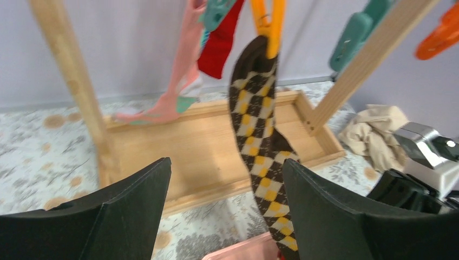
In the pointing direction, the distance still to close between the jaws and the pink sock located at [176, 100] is 21.8 cm.
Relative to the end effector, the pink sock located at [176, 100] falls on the left.
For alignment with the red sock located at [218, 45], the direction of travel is left.
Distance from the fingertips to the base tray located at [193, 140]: 43.3 cm.
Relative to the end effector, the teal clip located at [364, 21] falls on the right.
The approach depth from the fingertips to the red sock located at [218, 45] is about 37.1 cm.
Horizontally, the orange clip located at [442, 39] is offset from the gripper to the right.
